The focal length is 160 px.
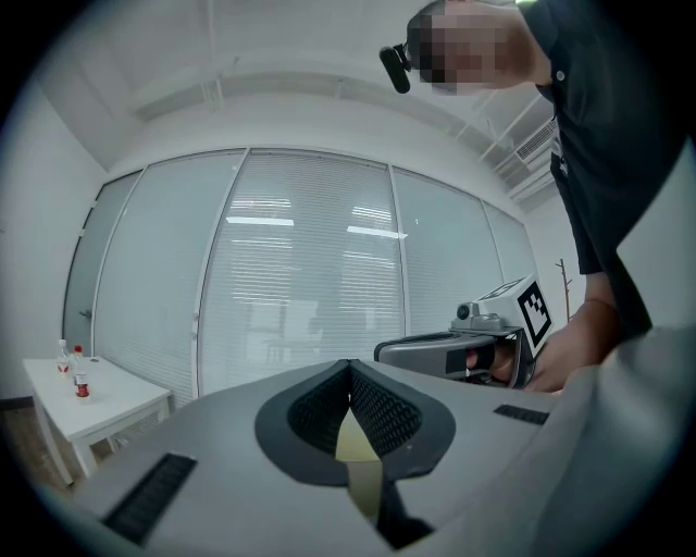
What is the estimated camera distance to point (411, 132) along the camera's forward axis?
1.382 m

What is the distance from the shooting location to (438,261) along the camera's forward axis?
1.009 meters

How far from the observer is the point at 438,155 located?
1.366 m

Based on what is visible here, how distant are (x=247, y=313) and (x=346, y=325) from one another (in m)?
0.494

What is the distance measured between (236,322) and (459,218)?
1.710 m

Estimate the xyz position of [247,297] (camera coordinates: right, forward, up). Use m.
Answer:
(-0.502, 0.737, -0.089)

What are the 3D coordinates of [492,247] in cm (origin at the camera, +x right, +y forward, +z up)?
(130.8, 120.5, 29.3)

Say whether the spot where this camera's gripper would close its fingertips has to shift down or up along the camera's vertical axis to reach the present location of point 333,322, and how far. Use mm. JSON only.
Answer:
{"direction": "down", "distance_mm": 159}

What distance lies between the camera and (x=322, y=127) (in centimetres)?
110.9

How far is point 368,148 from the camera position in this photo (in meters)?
1.138

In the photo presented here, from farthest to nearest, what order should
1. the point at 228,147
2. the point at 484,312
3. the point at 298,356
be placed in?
the point at 228,147 → the point at 298,356 → the point at 484,312

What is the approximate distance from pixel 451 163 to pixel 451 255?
3.910 ft

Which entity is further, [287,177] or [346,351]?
[287,177]

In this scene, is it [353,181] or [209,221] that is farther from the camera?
[353,181]

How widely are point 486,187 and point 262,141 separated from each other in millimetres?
2359

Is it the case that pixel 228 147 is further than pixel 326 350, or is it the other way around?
pixel 228 147

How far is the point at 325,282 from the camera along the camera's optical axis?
2.731ft

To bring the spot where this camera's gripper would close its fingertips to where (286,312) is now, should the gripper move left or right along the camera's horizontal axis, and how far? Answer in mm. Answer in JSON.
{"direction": "left", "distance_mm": 310}

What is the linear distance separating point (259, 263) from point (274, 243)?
5.39 inches

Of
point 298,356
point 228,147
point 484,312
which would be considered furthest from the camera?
point 228,147

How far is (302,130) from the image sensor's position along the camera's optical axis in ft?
3.476

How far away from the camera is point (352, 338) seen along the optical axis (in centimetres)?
79.2

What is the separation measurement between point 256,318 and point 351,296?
0.490 meters

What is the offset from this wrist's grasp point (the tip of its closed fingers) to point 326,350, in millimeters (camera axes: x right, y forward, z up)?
(-114, 645, -293)

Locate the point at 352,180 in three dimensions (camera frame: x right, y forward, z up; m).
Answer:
(0.029, 1.032, 0.688)

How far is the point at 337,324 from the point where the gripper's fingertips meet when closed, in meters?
0.708

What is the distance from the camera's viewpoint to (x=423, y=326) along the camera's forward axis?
0.879m
